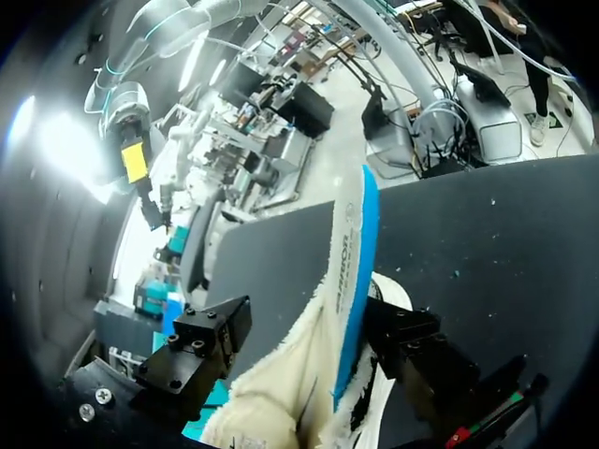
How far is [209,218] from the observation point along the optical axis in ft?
3.75

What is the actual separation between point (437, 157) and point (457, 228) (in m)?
0.86

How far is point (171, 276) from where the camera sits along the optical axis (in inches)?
148.77

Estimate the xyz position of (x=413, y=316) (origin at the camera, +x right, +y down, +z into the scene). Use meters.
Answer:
(0.046, 0.037, 0.070)

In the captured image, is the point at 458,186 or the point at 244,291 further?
the point at 244,291

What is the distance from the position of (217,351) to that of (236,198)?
330.7 cm

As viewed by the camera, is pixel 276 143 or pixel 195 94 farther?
pixel 195 94

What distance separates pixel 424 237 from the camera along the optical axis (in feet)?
0.49

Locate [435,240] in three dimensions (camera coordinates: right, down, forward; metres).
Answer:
(0.108, 0.009, 0.139)

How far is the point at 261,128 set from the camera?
354.1cm

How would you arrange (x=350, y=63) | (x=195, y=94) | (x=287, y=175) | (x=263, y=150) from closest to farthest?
(x=263, y=150), (x=287, y=175), (x=350, y=63), (x=195, y=94)

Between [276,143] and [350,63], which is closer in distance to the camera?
[276,143]

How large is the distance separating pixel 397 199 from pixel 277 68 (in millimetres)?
4869

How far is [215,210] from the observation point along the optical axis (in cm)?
115.6

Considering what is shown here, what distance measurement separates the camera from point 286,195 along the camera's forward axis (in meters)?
1.85

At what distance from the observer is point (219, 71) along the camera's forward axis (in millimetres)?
3463

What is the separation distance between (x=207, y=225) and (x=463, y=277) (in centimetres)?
125.4

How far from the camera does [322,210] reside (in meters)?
0.27

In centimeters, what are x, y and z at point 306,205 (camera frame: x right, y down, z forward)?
(0.7, -21.4, 167.4)

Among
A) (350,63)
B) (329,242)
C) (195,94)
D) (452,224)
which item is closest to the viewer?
(452,224)

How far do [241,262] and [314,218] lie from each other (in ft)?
0.75

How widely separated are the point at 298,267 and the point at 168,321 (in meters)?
1.32

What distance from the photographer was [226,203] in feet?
4.06
